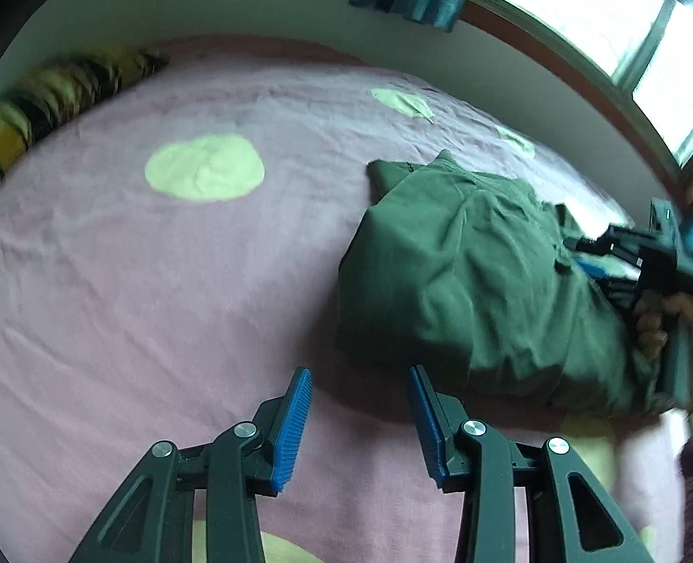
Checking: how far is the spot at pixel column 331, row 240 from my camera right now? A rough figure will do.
20cm
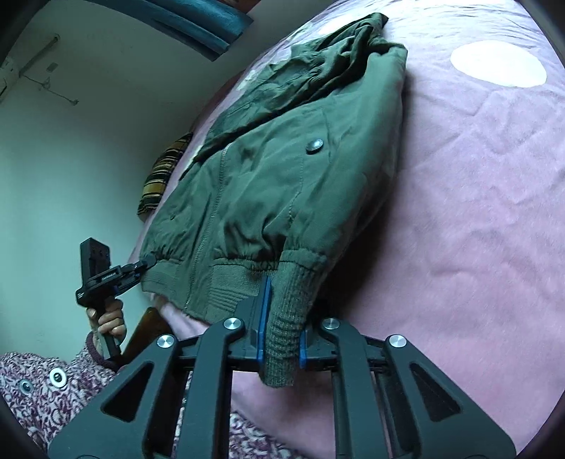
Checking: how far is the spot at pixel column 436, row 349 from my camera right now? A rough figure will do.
7cm
